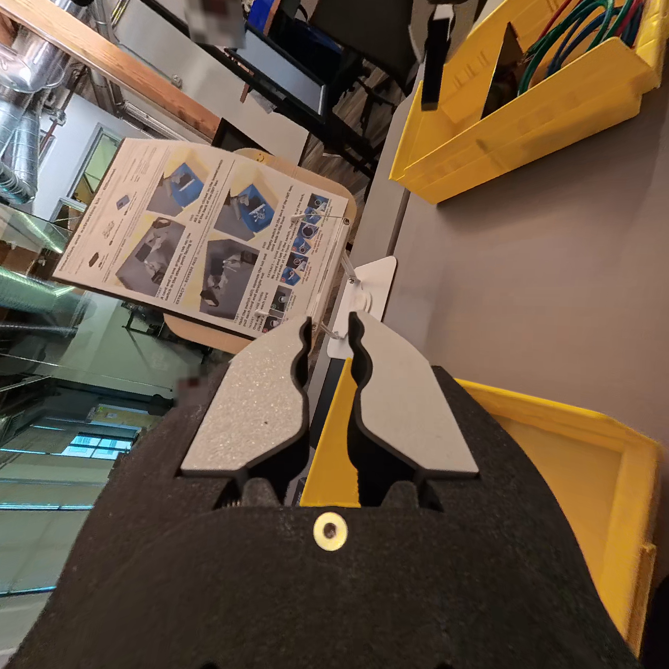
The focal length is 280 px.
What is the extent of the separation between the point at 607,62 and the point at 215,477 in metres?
0.441

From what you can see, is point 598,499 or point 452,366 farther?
point 452,366

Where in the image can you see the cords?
[564, 47]

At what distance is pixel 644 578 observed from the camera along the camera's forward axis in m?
0.178

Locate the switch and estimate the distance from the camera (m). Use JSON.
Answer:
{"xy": [434, 61], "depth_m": 0.366}

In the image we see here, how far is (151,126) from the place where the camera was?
381.8cm

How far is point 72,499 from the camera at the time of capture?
13.694 feet

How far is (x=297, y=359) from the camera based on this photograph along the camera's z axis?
0.096 m

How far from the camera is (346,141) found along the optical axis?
4.309 ft

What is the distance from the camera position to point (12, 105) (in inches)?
91.43

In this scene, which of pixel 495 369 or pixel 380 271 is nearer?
pixel 495 369

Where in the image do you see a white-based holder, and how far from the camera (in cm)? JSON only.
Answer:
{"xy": [369, 289], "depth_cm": 59.9}

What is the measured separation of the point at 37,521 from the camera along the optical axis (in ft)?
11.790

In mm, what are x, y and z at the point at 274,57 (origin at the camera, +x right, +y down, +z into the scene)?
(-188, -867, 878)

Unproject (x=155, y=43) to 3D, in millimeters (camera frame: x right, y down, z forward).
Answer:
(-2526, -4115, 3963)

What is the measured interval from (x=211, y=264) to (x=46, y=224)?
2.647 meters

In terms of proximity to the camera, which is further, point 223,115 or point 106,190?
point 223,115

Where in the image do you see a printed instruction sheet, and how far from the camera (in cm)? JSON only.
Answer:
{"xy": [202, 235], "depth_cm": 44.4}

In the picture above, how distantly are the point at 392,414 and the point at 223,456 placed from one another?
0.044 meters

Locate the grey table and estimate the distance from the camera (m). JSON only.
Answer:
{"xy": [543, 289], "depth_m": 0.317}

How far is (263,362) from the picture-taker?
3.71 inches

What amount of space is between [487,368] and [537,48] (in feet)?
1.439
